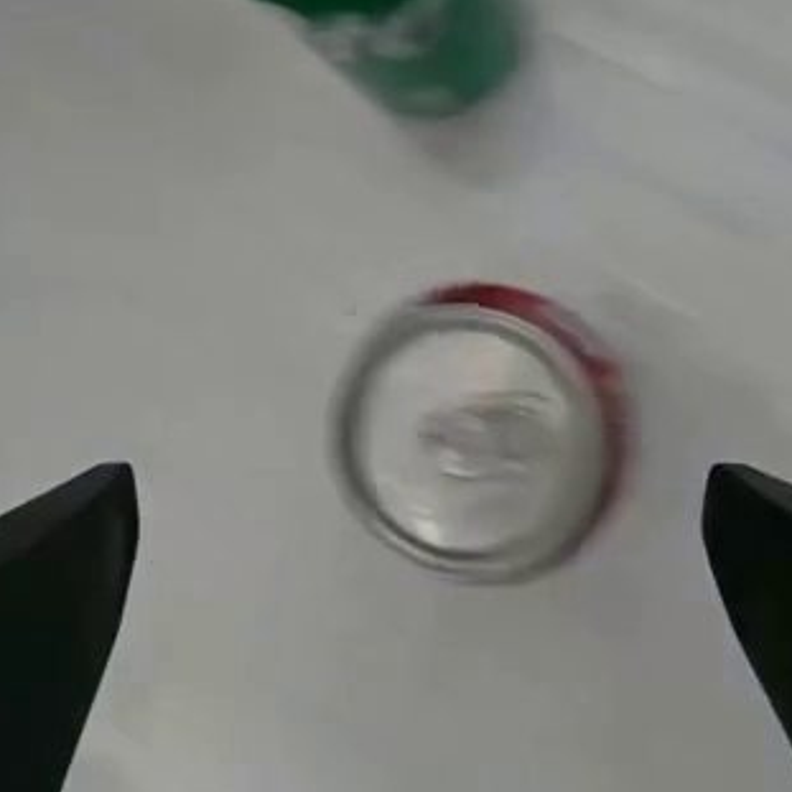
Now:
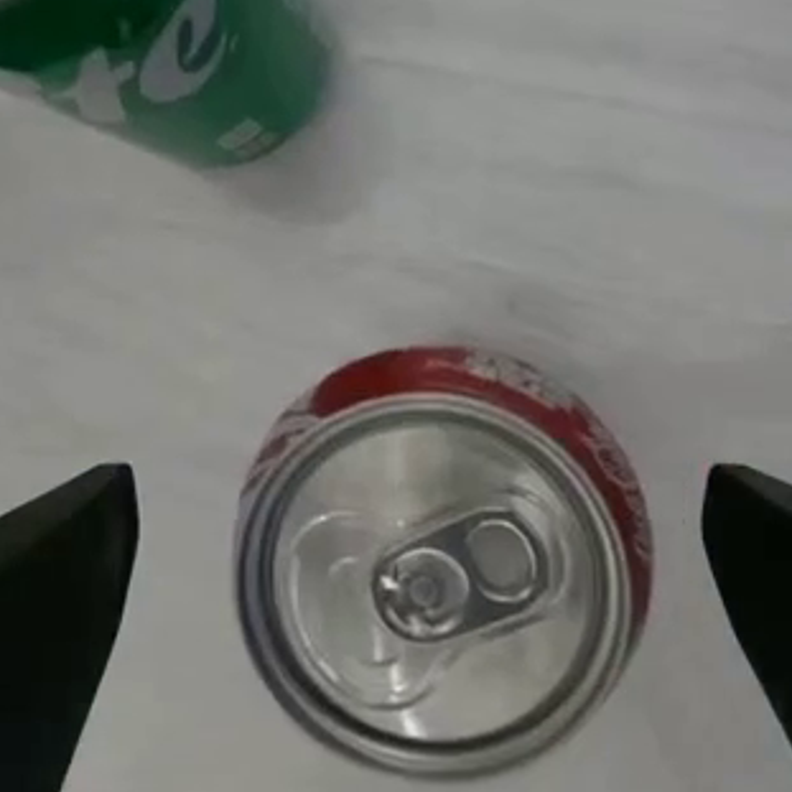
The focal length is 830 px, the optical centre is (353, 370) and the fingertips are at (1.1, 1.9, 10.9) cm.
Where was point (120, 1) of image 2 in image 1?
out of view
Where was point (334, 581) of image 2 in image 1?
[402, 419]
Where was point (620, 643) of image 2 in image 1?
[583, 519]
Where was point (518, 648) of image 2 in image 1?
[514, 499]
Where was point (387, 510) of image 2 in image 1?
[454, 383]
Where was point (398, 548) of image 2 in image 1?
[453, 410]
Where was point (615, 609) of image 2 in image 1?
[586, 497]
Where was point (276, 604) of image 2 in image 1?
[357, 420]
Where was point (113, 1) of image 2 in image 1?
out of view
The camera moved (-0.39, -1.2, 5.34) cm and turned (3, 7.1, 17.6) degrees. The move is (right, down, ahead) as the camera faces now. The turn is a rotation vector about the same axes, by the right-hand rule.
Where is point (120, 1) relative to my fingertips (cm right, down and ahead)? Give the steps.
In image 1: out of view, so can't triangulate
Estimated depth ≈ 12.8 cm
Right of the camera = (x − centre x) × depth / focal length = (120 − 353) × 12.8 / 830 = -3.6 cm
Down from the camera = (y − centre y) × depth / focal length = (1 − 370) × 12.8 / 830 = -5.7 cm
Offset = (right, down, depth) − fingertips = (-3.6, -5.7, 12.8) − (1.1, 1.9, 10.9) = (-4.7, -7.6, 1.9) cm
Is that point where the fingertips would close? no
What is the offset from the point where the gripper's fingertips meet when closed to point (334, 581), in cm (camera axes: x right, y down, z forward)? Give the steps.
In image 1: (402, 419)
Lens distortion: small
With the camera's turn undone = (402, 419) rotated by (-3, -7.1, -17.6) degrees = (320, 461)
Shift in y = 461 − 581 = -120 px
Pixels from centre = 461 − 370 = 91 px
Depth = (focal length × move down − pixels from centre × move ahead) / shift = (830 × (-1.2) − 91 × 5.34) / (-120) = (-996 − 485.94) / (-120) = -1481.94 / (-120) = 12.3 cm
Right of the camera = (x − centre x) × depth / focal length = (334 − 353) × 12.3 / 830 = -0.3 cm
Down from the camera = (y − centre y) × depth / focal length = (581 − 370) × 12.3 / 830 = 3.1 cm
Offset = (right, down, depth) − fingertips = (-0.3, 3.1, 12.3) − (1.1, 1.9, 10.9) = (-1.4, 1.2, 1.4) cm
Is that point where the fingertips would close? maybe
